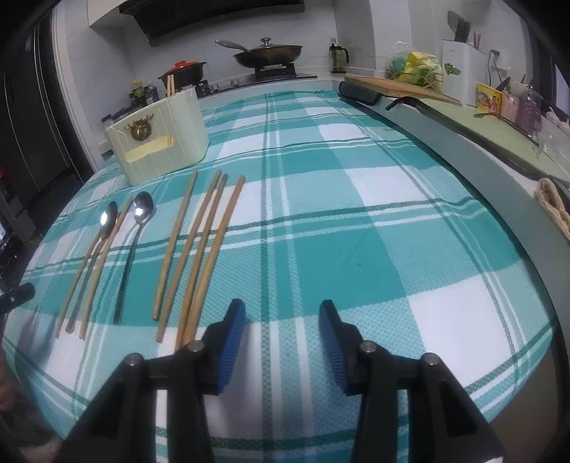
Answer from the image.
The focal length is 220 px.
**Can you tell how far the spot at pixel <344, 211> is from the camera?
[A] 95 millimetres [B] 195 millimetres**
B

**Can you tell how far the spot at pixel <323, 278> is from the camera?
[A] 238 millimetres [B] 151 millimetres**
B

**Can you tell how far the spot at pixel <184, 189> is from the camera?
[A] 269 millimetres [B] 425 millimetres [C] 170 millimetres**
A

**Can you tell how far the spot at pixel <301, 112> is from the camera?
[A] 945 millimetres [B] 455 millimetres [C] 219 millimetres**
B

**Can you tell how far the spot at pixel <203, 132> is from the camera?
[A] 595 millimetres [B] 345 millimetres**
B

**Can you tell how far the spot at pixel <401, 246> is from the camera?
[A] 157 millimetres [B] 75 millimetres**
A

